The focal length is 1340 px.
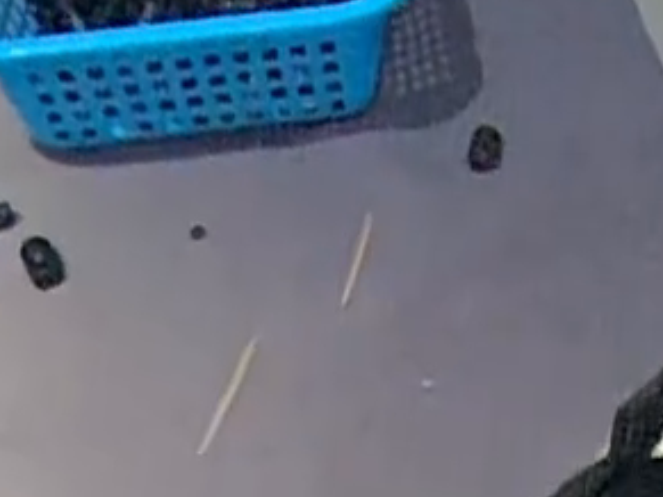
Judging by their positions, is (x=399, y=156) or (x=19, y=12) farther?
(x=19, y=12)

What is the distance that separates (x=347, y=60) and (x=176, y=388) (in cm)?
18.5

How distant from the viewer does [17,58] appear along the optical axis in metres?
0.625

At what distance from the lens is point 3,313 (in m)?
0.599

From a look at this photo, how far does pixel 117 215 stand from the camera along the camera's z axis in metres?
0.623

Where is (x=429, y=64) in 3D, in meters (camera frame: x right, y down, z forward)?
(0.052, -0.096, 0.704)

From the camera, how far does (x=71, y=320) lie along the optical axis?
59.1 centimetres

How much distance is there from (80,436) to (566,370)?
0.218 meters

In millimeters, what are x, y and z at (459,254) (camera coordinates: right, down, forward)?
(59, 3, 619)

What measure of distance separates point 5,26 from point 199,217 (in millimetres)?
149

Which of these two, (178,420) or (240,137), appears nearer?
(178,420)

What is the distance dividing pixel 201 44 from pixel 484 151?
13.9cm

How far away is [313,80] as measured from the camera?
65.1cm

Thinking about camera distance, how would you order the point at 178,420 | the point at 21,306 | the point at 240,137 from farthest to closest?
the point at 240,137 > the point at 21,306 > the point at 178,420

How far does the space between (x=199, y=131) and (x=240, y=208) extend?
60 millimetres

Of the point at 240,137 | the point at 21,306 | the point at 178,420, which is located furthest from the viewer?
the point at 240,137

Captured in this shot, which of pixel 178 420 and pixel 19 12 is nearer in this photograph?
pixel 178 420

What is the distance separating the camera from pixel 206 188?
25.17 inches

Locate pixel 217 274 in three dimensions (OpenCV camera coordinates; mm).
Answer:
(-49, 11, 602)

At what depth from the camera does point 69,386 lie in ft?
1.847

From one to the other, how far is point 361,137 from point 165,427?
187mm

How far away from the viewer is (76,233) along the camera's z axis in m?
0.622

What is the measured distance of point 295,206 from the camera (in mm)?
621
